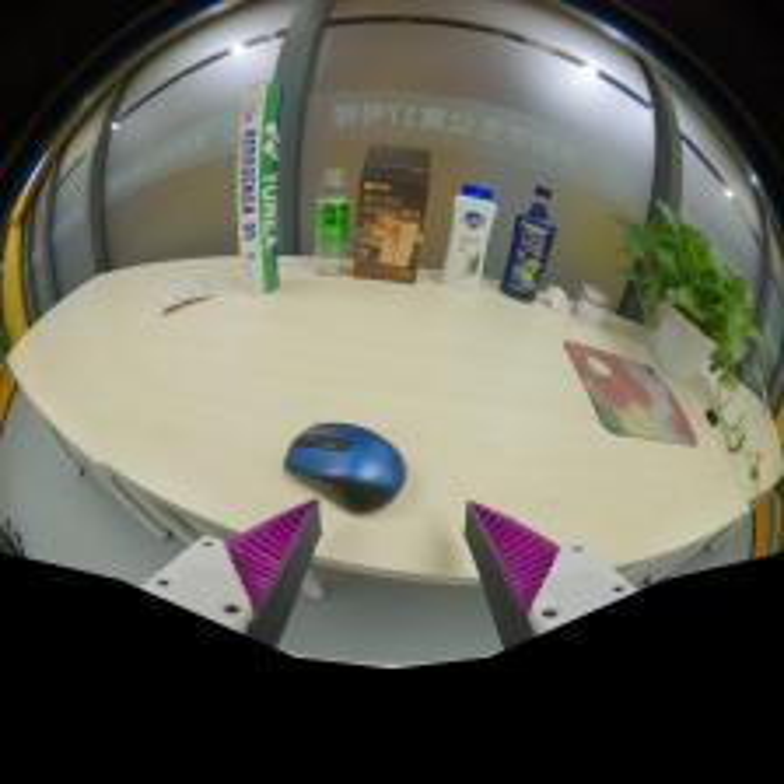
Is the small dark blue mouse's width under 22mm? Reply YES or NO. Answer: NO
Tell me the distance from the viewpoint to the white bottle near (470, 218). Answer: About 456mm.
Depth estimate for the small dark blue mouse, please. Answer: Maybe 202mm.
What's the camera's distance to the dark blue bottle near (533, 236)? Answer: Estimated at 460mm.
